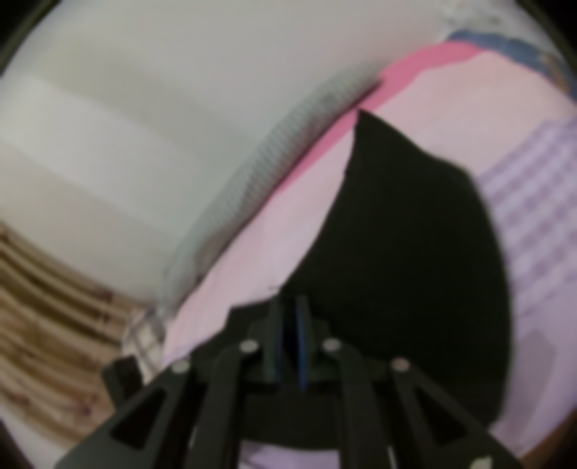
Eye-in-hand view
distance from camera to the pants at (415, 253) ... 5.0 inches
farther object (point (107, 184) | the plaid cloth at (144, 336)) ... the plaid cloth at (144, 336)
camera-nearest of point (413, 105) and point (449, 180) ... point (449, 180)
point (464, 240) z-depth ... 4.6 inches
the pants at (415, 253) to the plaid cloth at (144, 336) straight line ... 40.4 inches
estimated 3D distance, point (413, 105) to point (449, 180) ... 8.1 inches
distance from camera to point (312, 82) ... 16.9 inches
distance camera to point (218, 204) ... 20.8 inches
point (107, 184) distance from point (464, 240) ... 34.3 inches
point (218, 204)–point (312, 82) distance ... 15.1 inches
